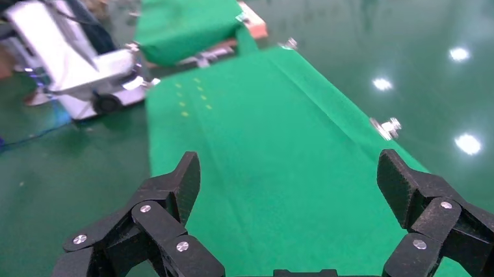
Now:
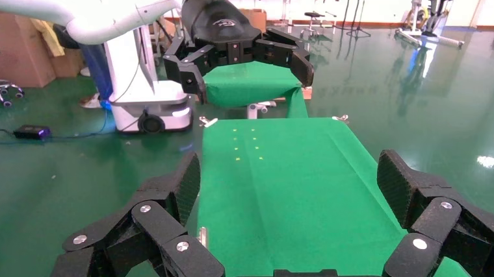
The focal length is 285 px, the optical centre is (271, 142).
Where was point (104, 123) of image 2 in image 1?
[57, 116]
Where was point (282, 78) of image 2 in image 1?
[220, 19]
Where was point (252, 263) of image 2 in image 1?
[213, 212]
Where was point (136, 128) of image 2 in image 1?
[93, 112]
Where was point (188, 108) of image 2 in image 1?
[139, 77]
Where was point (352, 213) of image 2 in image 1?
[307, 137]
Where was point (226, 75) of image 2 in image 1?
[161, 30]
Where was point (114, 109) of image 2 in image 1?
[61, 98]
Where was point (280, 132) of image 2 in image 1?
[226, 75]
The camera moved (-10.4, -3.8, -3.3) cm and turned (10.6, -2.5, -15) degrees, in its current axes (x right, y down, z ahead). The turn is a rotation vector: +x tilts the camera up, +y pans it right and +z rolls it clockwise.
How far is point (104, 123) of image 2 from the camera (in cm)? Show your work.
In image 1: (57, 116)
Lens distortion: small
Corrected for the turn = (57, 116) rotated by (-10.6, 2.5, 15) degrees = (86, 118)
Parallax in x = 86 - 104 = -18 px
Pixels from centre = 86 - 271 = -185 px
Depth = (focal length * move right - pixels from centre * move ahead) / parallax = (285 * (-10.4) - (-185) * (-3.3)) / (-18) = (-2964 - 610.5) / (-18) = -3574.5 / (-18) = 198.6 cm
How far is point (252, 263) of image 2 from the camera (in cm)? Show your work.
In image 1: (213, 212)
Lens distortion: small
Corrected for the turn = (213, 212) rotated by (-10.6, 2.5, 15) degrees = (199, 252)
Parallax in x = 199 - 252 = -53 px
Pixels from centre = 199 - 271 = -72 px
Depth = (focal length * move right - pixels from centre * move ahead) / parallax = (285 * (-10.4) - (-72) * (-3.3)) / (-53) = (-2964 - 237.6) / (-53) = -3201.6 / (-53) = 60.4 cm
